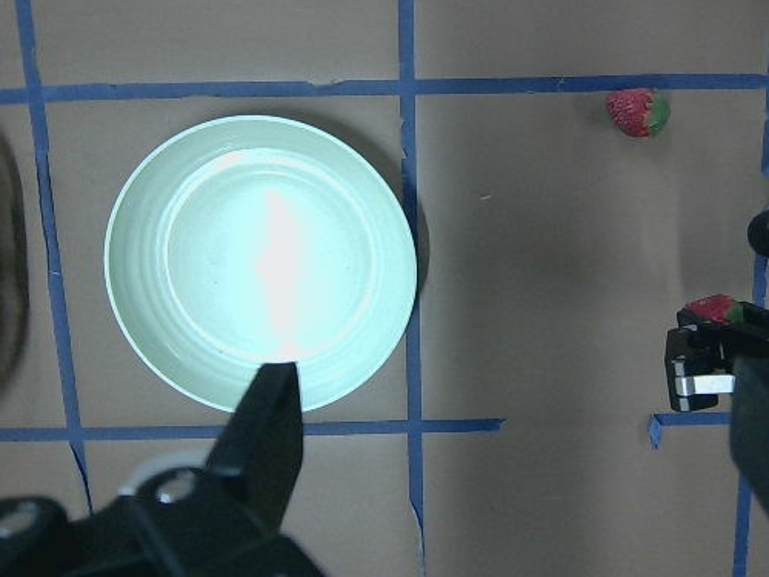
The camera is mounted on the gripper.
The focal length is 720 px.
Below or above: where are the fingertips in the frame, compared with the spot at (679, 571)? In the frame, the fingertips are above the spot at (679, 571).
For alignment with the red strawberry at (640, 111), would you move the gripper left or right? Hmm, right.
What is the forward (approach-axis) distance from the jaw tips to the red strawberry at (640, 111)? Estimated 29.2 centimeters.
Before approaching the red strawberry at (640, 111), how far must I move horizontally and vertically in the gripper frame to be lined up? Go 8.9 centimeters to the right and 3.7 centimeters up.
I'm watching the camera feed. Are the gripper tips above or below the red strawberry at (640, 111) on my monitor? The gripper tips appear below the red strawberry at (640, 111) in the photo.
